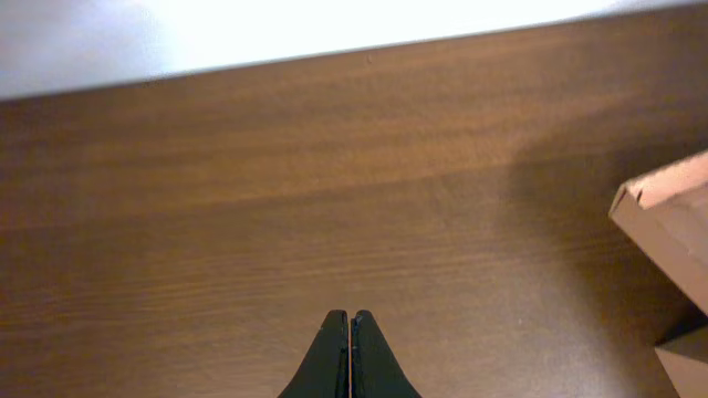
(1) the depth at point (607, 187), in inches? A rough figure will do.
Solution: 14 inches
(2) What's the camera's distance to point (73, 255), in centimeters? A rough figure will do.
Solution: 36 centimeters
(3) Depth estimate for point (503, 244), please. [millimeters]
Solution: 345 millimeters
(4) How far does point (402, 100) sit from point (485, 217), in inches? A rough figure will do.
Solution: 6 inches
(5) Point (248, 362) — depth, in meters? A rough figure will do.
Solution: 0.33 meters
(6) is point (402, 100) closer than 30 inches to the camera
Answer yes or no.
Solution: yes
